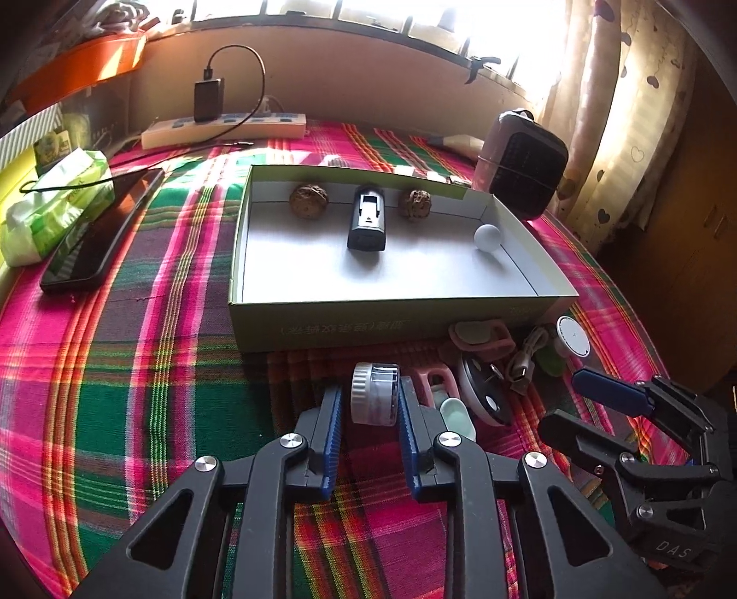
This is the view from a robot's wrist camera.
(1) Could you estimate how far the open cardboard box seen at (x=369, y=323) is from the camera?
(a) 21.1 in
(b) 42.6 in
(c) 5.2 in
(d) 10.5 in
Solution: c
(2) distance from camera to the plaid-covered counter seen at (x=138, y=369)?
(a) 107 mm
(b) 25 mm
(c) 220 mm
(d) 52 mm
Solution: a
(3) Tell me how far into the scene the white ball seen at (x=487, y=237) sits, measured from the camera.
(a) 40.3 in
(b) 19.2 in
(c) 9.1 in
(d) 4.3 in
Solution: c
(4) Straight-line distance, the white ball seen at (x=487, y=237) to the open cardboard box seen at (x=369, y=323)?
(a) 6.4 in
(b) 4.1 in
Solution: a
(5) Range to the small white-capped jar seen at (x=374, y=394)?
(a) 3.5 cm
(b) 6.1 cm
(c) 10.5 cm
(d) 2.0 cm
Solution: c
